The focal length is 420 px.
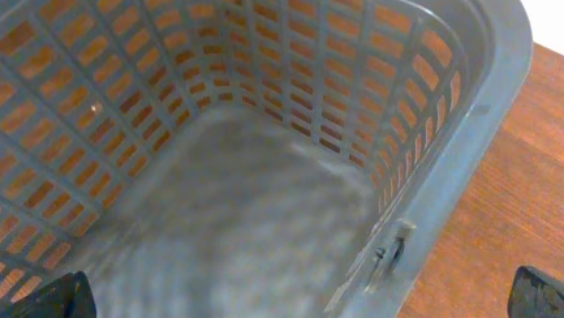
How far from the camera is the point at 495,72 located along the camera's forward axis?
0.186 metres

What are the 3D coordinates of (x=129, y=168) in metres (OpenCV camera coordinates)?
(-0.151, 0.009, 0.429)

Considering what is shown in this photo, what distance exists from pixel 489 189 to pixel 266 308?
26.9 cm

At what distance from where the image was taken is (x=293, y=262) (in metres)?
0.405

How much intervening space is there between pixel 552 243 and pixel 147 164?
426 millimetres

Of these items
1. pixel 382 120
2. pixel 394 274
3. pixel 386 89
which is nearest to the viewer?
pixel 394 274

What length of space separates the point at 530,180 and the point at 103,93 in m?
0.442

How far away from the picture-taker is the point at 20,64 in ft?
0.947

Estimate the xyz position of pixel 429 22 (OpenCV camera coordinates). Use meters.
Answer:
(0.087, -0.080, 0.241)

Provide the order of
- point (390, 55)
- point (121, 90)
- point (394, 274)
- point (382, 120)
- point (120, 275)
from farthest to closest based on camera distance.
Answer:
point (120, 275)
point (121, 90)
point (382, 120)
point (390, 55)
point (394, 274)

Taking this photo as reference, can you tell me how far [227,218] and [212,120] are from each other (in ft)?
0.374

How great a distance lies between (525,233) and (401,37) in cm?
28.8

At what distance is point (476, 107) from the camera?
0.179 metres

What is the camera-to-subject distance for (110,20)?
326 millimetres

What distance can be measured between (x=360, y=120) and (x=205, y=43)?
0.537ft

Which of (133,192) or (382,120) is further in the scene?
(133,192)

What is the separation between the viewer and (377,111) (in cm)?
33.6

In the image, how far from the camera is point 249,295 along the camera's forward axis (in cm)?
39.6

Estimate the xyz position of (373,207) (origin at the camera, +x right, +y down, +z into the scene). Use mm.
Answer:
(90, 48, 416)

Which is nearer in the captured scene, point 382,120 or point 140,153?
point 382,120

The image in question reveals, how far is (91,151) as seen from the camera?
378 mm

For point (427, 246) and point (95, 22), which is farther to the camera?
point (95, 22)

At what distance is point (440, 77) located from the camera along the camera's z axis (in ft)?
0.830
